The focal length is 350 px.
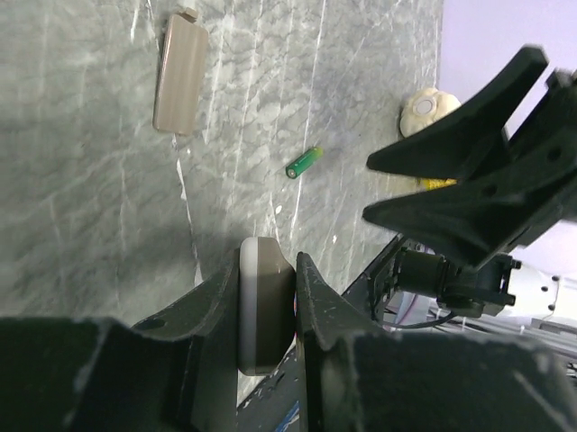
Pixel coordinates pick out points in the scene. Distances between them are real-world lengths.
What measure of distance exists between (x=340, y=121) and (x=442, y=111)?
0.588 ft

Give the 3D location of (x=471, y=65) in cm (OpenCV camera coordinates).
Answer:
(33.3, -27.8, 63.3)

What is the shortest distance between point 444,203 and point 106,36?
189mm

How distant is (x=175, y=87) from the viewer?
7.02 inches

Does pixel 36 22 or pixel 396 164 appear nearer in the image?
pixel 36 22

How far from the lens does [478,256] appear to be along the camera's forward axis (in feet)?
0.73

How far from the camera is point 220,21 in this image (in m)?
0.20

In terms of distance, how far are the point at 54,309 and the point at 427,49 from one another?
0.60m

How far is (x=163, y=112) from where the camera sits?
177 millimetres

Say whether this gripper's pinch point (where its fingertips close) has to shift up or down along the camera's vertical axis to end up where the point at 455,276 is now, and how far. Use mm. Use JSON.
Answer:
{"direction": "down", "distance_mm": 58}

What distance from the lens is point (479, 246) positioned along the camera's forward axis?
0.707ft

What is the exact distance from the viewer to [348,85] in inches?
13.54

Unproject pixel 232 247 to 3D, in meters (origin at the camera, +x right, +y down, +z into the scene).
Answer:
(-0.037, 0.019, 0.237)

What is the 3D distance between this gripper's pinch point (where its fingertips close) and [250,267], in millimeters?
30

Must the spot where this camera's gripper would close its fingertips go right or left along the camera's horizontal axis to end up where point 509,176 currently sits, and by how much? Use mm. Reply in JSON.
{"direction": "right", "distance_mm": 118}

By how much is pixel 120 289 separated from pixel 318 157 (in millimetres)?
193

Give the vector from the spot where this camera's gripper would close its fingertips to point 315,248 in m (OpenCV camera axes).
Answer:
(0.032, 0.011, 0.183)

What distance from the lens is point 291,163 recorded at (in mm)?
281

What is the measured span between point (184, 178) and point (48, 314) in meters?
0.09

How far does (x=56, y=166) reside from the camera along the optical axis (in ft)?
0.47

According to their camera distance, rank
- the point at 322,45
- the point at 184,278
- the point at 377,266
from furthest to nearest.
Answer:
the point at 377,266 → the point at 322,45 → the point at 184,278

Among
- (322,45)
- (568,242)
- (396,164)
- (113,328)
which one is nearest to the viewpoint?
(113,328)

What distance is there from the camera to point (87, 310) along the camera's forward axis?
162mm

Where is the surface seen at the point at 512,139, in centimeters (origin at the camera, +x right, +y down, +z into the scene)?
(14.5, -5.1, 22.5)

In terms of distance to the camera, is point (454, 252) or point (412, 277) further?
point (412, 277)

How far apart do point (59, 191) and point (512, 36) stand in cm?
71.1

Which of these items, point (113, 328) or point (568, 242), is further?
point (568, 242)
